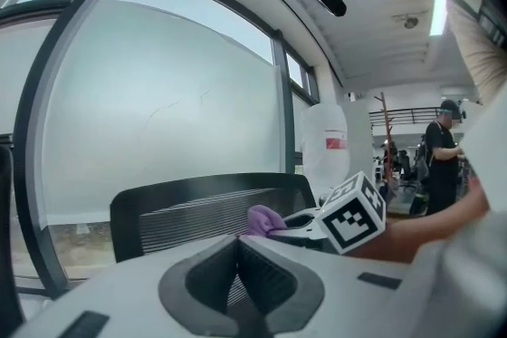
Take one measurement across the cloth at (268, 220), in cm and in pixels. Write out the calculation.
True span ≈ 7.3 cm
Endpoints: (248, 219), (284, 222)
Span in the image = sqrt((284 - 248)^2 + (222 - 219)^2) = 36 px
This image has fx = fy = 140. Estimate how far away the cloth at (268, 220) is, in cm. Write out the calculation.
Distance from the camera = focal length * true span / span in the image = 140 * 7.3 / 36 = 28.4 cm
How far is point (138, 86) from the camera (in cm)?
55.7
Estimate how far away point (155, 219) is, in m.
0.19
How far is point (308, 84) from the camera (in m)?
1.87
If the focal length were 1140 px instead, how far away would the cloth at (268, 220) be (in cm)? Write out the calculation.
Distance from the camera = focal length * true span / span in the image = 1140 * 7.3 / 36 = 231.2 cm
